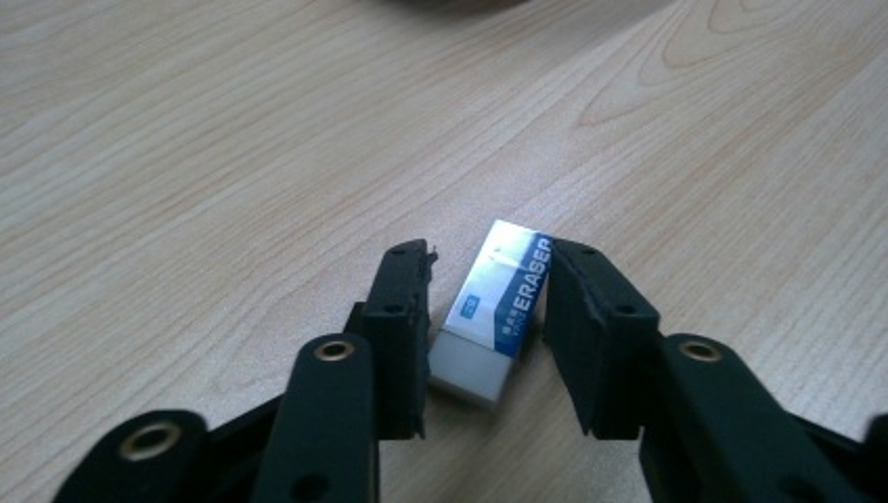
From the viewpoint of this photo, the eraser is 4 inches away.
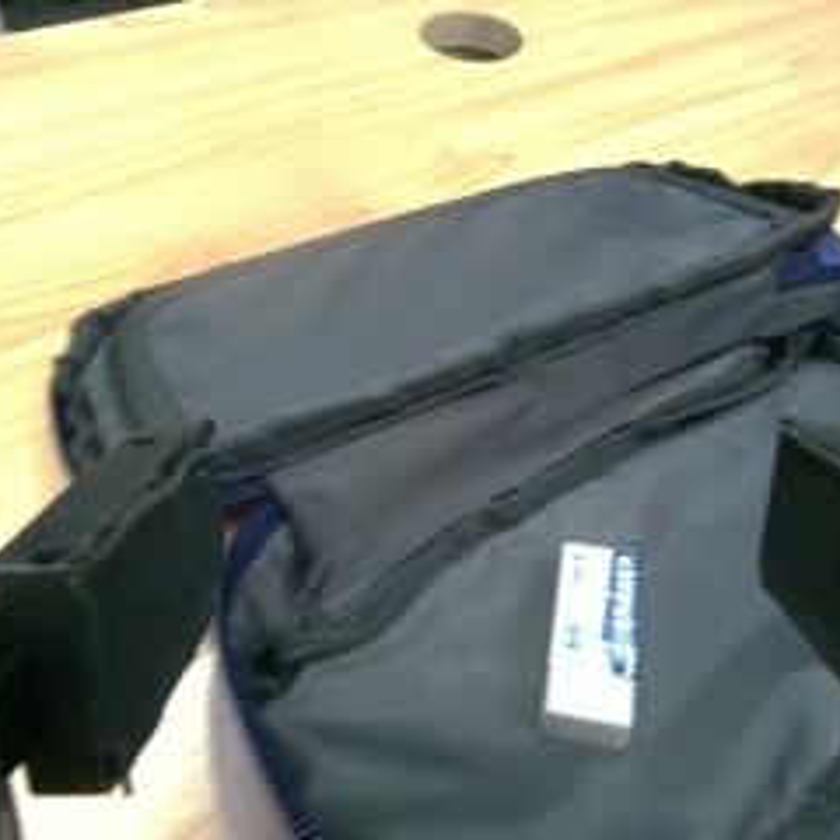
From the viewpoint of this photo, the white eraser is 6 inches away.
